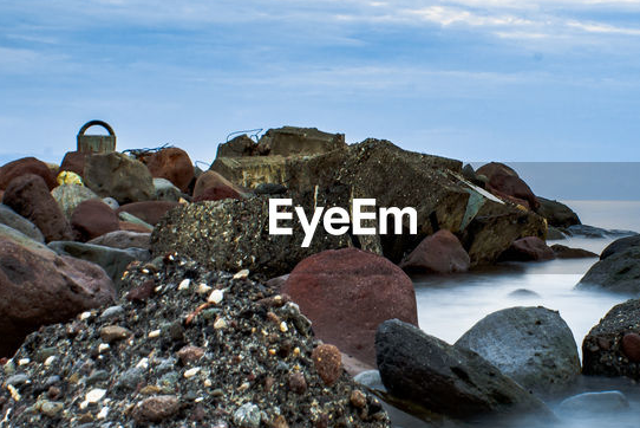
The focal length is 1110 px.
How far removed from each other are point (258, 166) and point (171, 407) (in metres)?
17.6

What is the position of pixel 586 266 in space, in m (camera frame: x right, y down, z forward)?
(3.78, 0.75, 15.47)

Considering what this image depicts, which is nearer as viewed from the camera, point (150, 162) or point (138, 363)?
point (138, 363)

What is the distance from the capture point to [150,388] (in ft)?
6.42

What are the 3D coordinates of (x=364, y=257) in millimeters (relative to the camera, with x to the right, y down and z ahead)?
(309, 298, 7661)

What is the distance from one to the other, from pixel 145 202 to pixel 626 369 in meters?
10.1

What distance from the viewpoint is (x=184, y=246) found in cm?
1102

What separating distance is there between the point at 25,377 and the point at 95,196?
12.4 metres

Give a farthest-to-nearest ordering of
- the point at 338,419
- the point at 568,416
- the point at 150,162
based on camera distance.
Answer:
the point at 150,162, the point at 568,416, the point at 338,419

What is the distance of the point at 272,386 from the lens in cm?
195

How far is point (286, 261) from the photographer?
11664mm

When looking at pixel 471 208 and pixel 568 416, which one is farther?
pixel 471 208

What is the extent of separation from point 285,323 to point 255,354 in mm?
108

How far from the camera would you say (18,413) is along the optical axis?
87.8 inches

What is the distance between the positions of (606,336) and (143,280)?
5237 millimetres

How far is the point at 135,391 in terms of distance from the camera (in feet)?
6.58

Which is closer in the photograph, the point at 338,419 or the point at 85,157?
the point at 338,419

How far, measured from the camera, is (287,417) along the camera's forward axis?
6.31ft

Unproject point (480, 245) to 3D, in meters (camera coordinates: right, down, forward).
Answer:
(2.20, 0.43, 15.16)

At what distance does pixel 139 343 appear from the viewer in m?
2.18

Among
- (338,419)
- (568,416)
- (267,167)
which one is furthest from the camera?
(267,167)

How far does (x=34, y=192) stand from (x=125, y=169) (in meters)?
7.27

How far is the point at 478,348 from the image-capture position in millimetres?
6861
